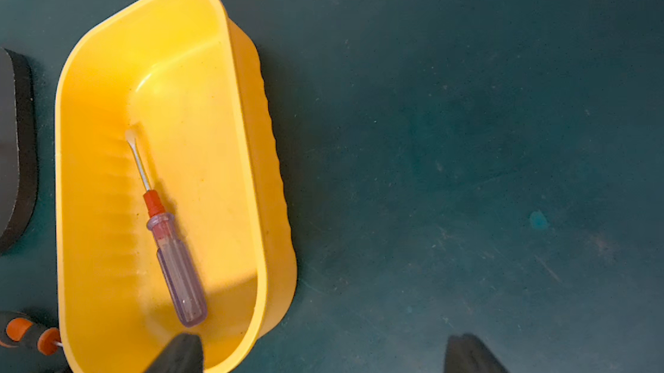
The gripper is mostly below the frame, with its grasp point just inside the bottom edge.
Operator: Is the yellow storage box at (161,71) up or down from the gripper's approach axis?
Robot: Down.
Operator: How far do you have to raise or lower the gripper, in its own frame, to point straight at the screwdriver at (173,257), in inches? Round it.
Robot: 5in down.
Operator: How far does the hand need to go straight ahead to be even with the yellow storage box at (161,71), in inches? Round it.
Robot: 11in.
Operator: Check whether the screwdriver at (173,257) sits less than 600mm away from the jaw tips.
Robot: Yep.
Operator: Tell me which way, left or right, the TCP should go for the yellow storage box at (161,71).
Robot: Left.
